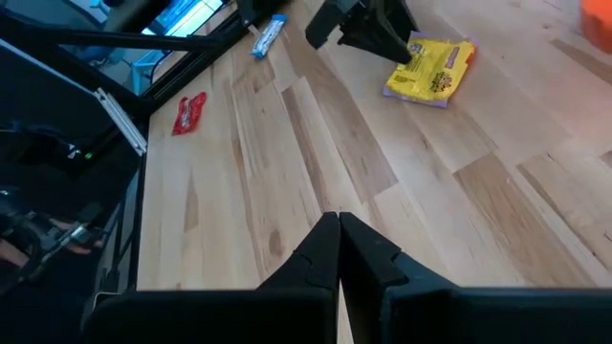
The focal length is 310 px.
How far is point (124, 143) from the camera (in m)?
0.710
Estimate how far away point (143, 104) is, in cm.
67.0
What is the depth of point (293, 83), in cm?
46.1
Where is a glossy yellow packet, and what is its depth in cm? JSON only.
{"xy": [424, 81], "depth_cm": 32.8}
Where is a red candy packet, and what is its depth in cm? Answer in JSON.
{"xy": [189, 106], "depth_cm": 59.0}
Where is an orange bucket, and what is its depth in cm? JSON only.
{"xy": [594, 34], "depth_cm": 25.4}
